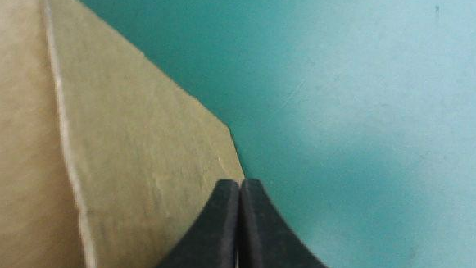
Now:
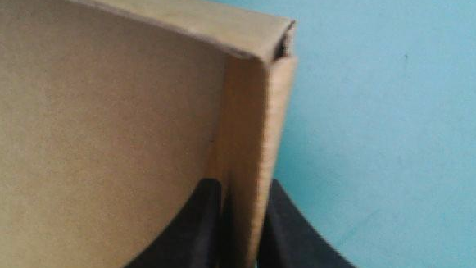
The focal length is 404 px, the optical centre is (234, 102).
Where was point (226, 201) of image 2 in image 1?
moved
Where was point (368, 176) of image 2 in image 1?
[419, 132]
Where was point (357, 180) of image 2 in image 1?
[409, 137]
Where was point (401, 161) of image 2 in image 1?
[450, 115]
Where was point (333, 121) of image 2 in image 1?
[380, 86]
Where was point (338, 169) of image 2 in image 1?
[389, 128]
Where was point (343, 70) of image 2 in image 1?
[385, 40]
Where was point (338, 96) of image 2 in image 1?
[383, 63]
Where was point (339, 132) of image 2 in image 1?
[387, 95]
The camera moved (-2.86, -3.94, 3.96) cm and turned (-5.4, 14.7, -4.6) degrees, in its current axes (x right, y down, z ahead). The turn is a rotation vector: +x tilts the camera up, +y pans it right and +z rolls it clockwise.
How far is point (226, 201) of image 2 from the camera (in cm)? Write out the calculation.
Match in image 1: it moved, so can't triangulate
Estimated depth ~ 12.5 cm
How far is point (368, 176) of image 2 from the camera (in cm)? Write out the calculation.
Match in image 1: (419, 132)
Lens distortion: small
Without the rotation = (419, 132) rotated by (5.4, -14.7, 4.6) degrees = (303, 102)
Parallax in y = 102 - 176 = -74 px
Pixels from centre = 102 - 102 = 0 px
Depth = (focal length * move down - pixels from centre * move ahead) / parallax = (404 * (-3.94) - 0 * 3.96) / (-74) = (-1591.76 - 0) / (-74) = -1591.76 / (-74) = 21.5 cm
